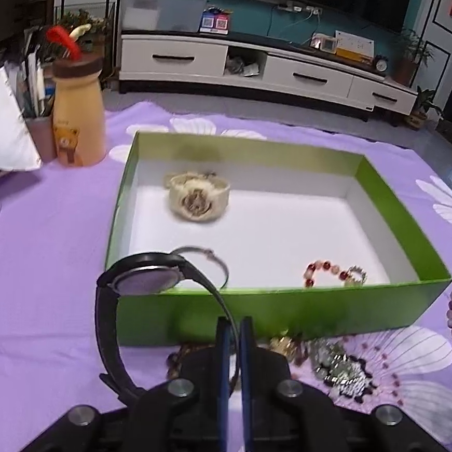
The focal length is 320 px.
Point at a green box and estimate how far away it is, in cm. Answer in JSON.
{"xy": [278, 315], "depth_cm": 21.6}
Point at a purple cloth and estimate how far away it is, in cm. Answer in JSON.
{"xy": [25, 278], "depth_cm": 24.5}
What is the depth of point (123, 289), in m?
0.13
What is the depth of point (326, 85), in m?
1.80
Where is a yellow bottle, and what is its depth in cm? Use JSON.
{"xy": [76, 118], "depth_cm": 33.0}
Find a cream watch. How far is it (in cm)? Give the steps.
Pixel: (199, 195)
Edge pixels: (168, 197), (229, 197)
Apparent size = 229 - 168 = 61 px
Physical size ≈ 6.3 cm
Distance = focal length × physical size / apparent size = 320 × 6.3 / 61 = 33.0 cm
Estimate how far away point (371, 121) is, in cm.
210.4
